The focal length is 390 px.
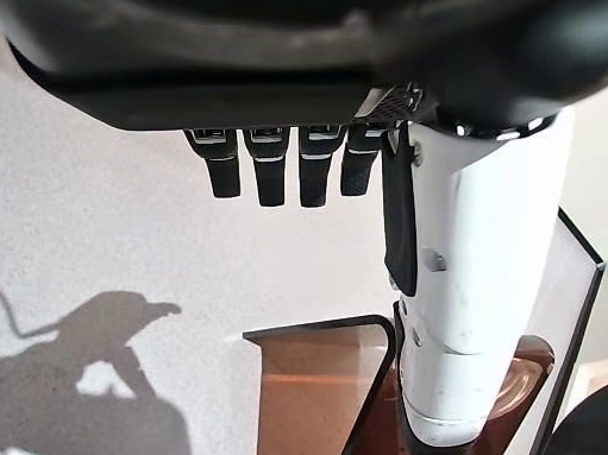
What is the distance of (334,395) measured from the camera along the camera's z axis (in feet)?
2.225

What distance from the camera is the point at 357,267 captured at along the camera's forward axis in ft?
2.710

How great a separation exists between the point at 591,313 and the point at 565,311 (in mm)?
133

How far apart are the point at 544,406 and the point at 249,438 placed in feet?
2.538

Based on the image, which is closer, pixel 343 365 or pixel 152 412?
pixel 152 412

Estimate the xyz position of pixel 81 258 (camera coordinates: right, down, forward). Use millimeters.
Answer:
(-323, 45, 545)

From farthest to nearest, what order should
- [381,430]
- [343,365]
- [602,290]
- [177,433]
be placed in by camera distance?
[602,290], [343,365], [177,433], [381,430]

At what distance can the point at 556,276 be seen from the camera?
1.245 metres

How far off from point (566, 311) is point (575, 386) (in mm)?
264

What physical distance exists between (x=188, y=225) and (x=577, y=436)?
0.662m

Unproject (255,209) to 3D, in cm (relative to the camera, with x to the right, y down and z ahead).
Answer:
(-9.7, -3.5, 74.8)

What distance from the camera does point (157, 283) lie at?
0.590 metres

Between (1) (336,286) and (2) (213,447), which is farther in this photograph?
(1) (336,286)

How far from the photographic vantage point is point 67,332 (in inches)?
19.64

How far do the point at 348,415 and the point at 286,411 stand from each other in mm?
124

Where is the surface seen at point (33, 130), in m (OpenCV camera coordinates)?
(-0.424, -0.153, 0.587)

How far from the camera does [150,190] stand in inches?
25.47

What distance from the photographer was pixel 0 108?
1.888 ft

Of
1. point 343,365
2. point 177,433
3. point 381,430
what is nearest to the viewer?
point 381,430

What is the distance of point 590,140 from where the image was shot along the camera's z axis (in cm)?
123.2

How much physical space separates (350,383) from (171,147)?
21.39 inches

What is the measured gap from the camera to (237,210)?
0.724m

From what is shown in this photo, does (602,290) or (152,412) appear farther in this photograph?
(602,290)
